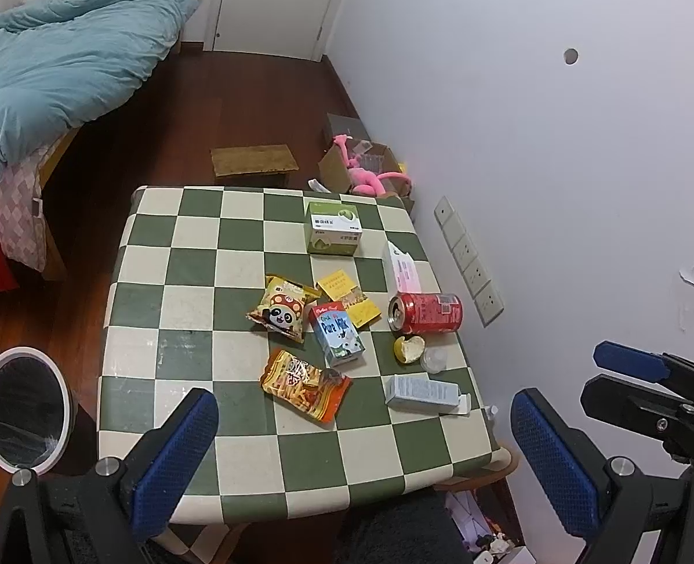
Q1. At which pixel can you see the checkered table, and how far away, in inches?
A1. (x=175, y=265), 20.3 inches

